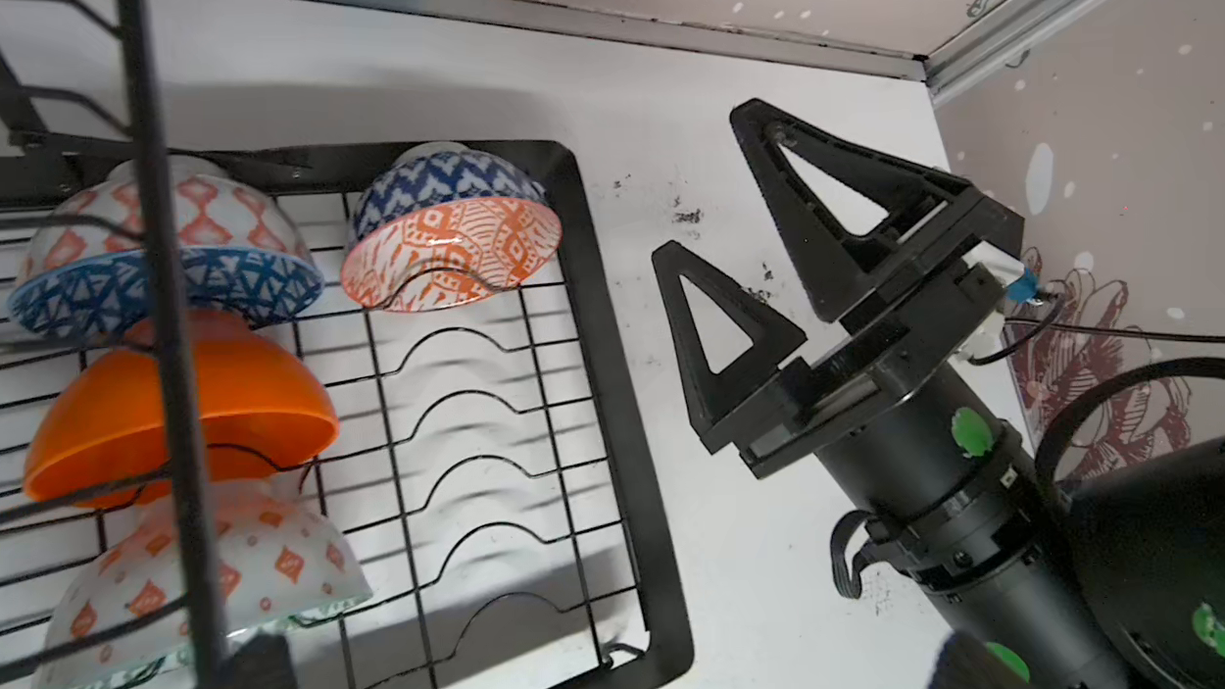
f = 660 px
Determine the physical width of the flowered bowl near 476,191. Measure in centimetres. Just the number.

11.2

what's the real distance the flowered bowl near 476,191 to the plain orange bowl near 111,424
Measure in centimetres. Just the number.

16.3

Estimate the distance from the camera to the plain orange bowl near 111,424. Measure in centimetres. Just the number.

23.4

